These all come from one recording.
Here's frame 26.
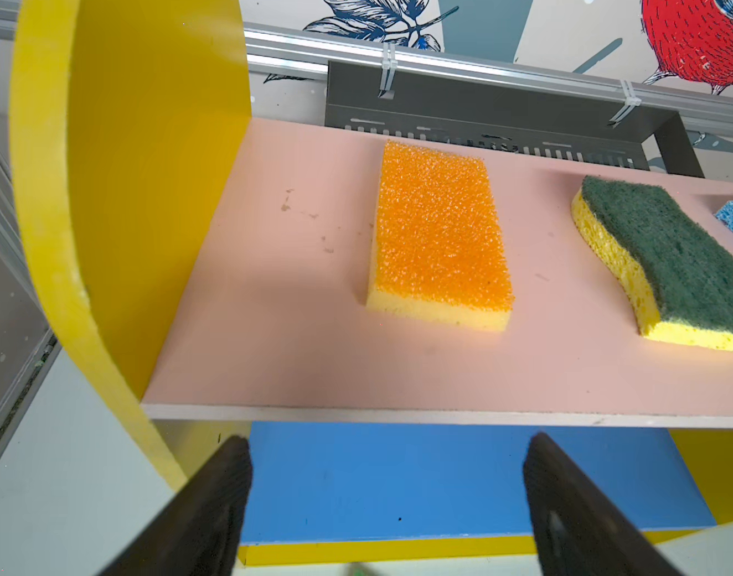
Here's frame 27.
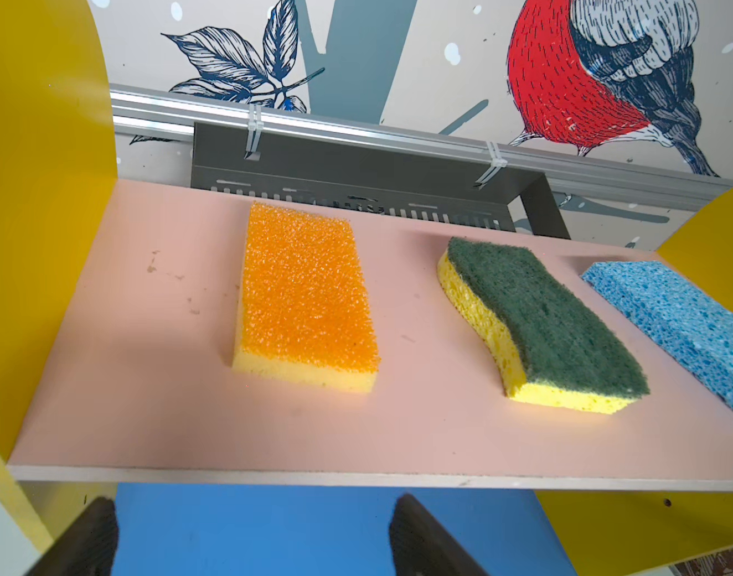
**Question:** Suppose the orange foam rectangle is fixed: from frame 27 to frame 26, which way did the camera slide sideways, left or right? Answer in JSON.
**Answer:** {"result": "left"}

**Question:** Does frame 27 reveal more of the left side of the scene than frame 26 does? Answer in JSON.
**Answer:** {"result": "no"}

